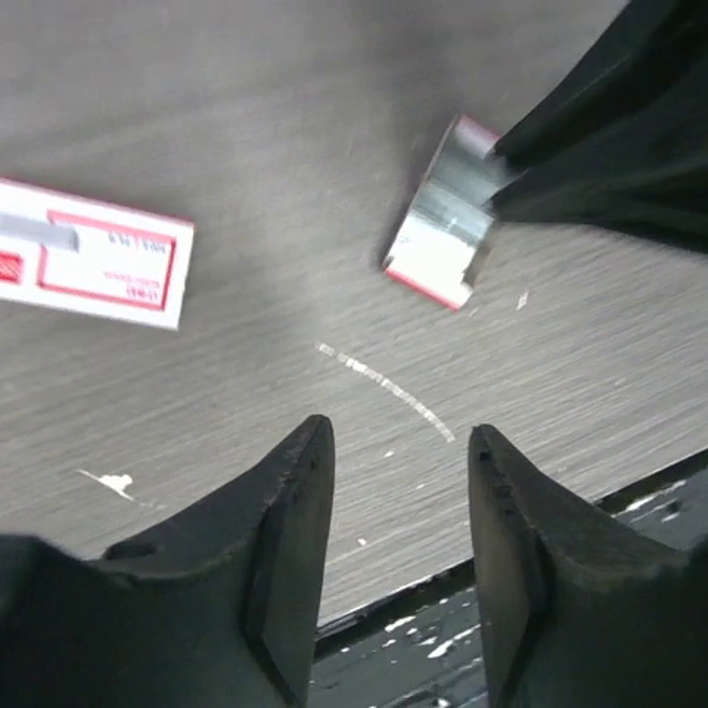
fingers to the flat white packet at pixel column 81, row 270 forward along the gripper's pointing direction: 3.3 in
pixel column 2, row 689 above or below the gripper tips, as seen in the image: below
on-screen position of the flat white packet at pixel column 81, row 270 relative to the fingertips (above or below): above
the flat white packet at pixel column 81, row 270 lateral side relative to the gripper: left
